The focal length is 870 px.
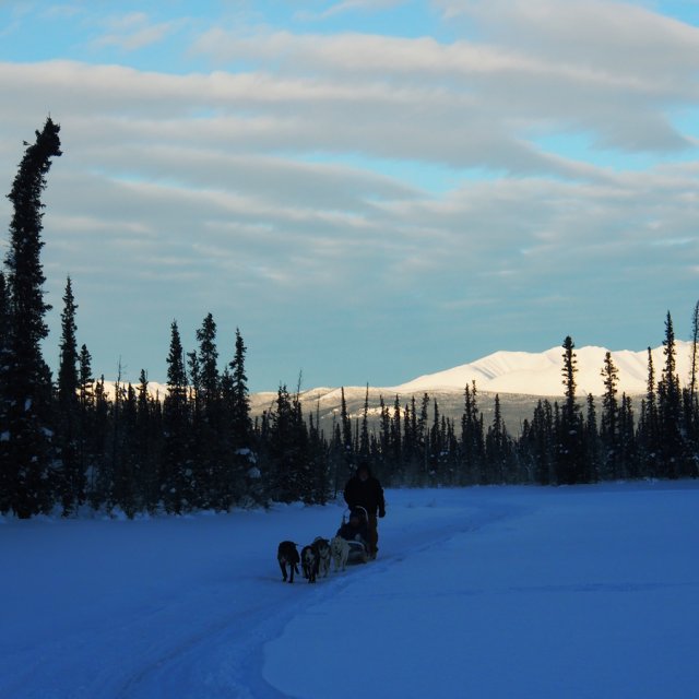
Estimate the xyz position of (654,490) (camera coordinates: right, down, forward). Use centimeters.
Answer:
(1962, 909, 5584)

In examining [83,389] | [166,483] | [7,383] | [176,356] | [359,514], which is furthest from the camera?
[83,389]

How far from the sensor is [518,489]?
257 feet

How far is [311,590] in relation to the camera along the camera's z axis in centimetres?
1342

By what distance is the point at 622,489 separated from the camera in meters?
65.6

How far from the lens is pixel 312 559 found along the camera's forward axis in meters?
14.9

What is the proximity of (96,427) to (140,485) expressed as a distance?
27003mm

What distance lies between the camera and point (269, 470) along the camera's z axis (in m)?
43.4

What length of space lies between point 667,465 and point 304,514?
47871 millimetres

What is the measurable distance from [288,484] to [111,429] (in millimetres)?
27577

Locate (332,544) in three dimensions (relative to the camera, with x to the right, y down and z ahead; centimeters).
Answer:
(-32, 372, 1656)

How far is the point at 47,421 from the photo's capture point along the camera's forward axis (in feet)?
95.7

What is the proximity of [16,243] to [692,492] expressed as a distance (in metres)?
37.2

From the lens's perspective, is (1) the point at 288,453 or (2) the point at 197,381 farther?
(2) the point at 197,381

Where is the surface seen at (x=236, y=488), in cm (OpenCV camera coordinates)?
(-505, 622, 3881)

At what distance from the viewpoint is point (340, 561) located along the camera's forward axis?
54.4 feet

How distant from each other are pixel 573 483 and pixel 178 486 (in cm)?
4938

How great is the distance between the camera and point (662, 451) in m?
75.8

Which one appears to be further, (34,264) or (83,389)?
(83,389)

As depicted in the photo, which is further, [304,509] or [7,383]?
[304,509]

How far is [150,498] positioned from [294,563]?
72.3ft

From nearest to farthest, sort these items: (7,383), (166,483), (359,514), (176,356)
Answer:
(359,514)
(7,383)
(166,483)
(176,356)

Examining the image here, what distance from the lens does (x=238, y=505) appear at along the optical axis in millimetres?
39312
